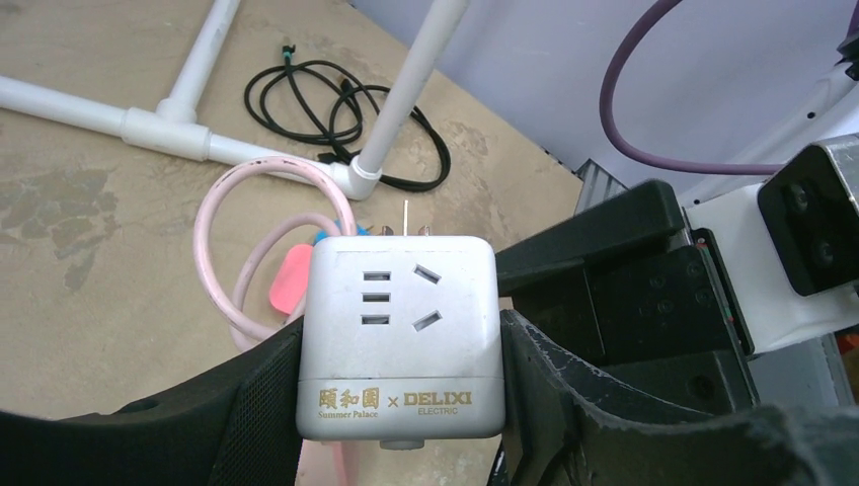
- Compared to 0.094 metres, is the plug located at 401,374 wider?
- no
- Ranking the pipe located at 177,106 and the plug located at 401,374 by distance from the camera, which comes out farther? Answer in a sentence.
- I think the pipe.
